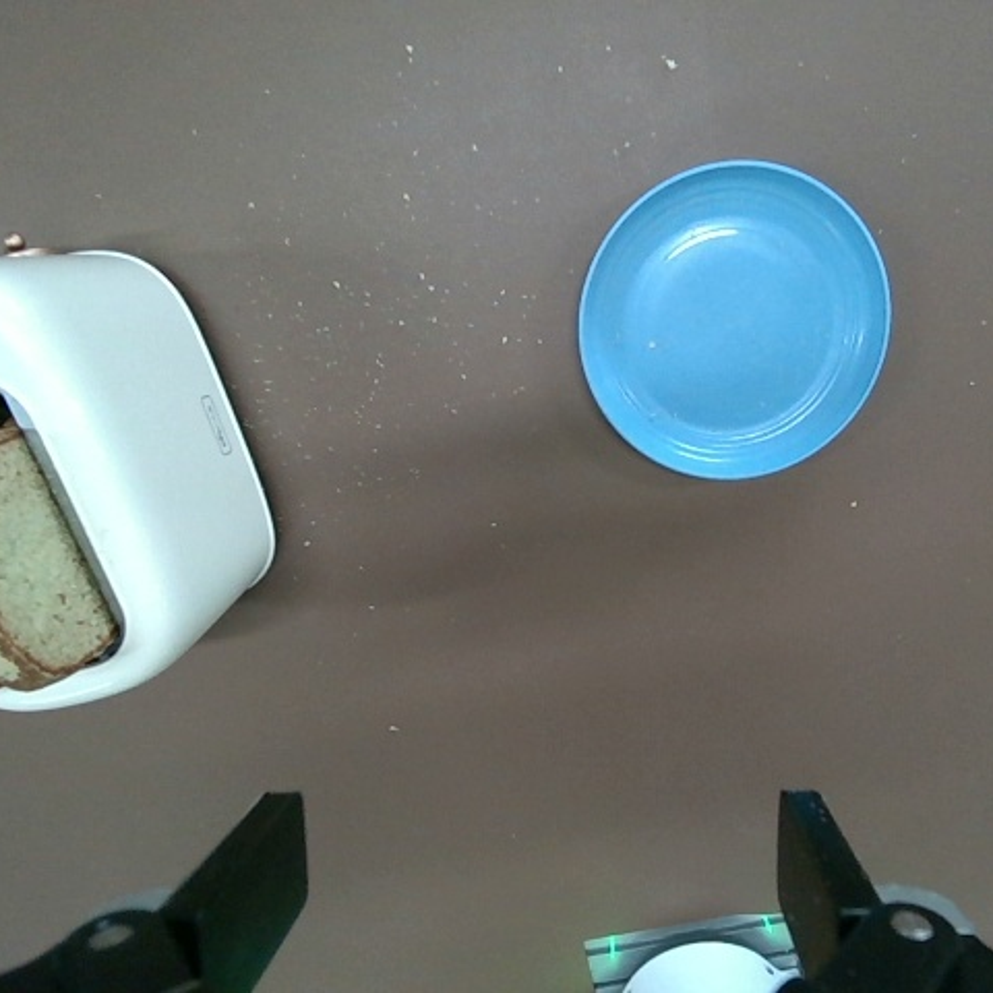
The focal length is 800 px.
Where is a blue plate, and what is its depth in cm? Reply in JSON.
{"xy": [735, 301], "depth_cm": 51.6}
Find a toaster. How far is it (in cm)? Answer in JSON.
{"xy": [81, 346], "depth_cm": 38.0}
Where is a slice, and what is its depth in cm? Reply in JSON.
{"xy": [13, 588], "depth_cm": 33.8}
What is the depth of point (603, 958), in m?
0.692
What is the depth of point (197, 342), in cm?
49.1
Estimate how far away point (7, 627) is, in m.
0.329
